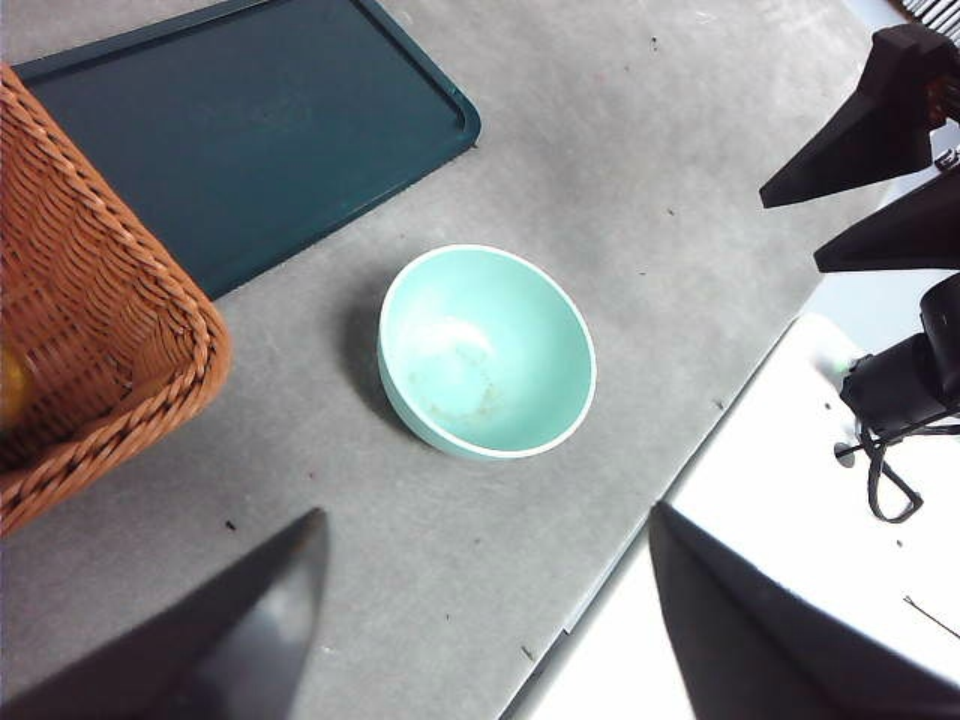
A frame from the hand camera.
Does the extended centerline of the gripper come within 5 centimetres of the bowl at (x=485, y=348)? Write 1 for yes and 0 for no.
0
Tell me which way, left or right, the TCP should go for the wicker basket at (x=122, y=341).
To grasp the wicker basket at (x=122, y=341), the jaws have to slide left.
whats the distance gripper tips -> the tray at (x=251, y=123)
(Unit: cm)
The straight-line distance between the gripper tips and the tray at (x=251, y=123) is 36.5 centimetres.
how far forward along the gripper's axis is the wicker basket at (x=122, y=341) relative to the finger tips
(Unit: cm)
Looking down the gripper's axis, the fingertips are behind the wicker basket at (x=122, y=341) by 18.9 centimetres.
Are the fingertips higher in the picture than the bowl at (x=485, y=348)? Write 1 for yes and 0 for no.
0.
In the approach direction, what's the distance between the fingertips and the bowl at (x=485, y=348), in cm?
The approach depth from the fingertips to the bowl at (x=485, y=348) is about 28.6 centimetres.
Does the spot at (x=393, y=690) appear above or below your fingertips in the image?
The spot at (x=393, y=690) appears below the fingertips in the image.
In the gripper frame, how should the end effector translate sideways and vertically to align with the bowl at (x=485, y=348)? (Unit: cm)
Aligning the claw with the bowl at (x=485, y=348) in the gripper's own frame takes 0.5 centimetres to the left and 6.7 centimetres down.
